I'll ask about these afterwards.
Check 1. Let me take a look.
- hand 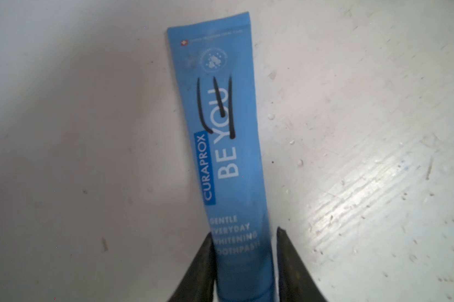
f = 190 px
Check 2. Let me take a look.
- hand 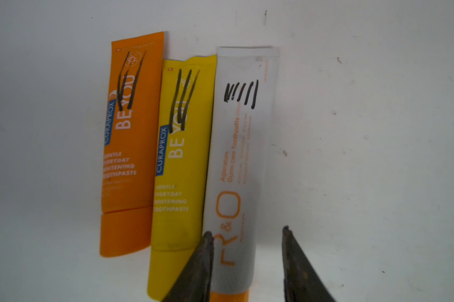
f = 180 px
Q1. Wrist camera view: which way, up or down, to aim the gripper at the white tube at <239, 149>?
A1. Up.

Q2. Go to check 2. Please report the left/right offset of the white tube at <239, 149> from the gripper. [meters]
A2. Left by 0.004 m.

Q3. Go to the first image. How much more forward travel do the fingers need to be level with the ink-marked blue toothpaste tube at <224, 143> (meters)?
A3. 0.013 m.

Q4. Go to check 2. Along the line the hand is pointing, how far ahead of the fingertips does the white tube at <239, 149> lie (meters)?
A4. 0.041 m.

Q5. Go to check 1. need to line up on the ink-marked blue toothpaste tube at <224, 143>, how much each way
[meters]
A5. Left by 0.010 m, then up by 0.046 m.

